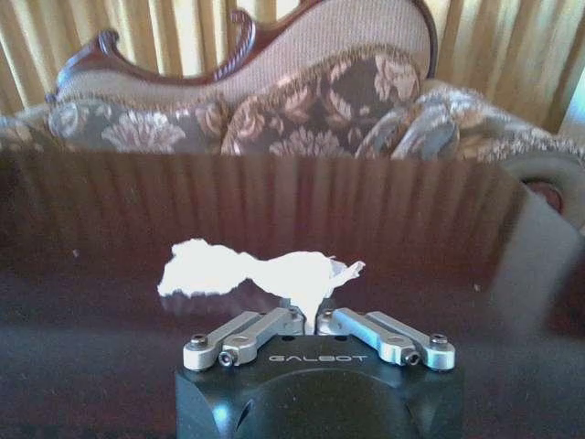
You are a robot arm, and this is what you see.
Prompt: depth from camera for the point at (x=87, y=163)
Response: 0.46 metres

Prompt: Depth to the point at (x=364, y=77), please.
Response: 1.26 metres

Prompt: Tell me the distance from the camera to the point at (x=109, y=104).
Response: 1.40 metres

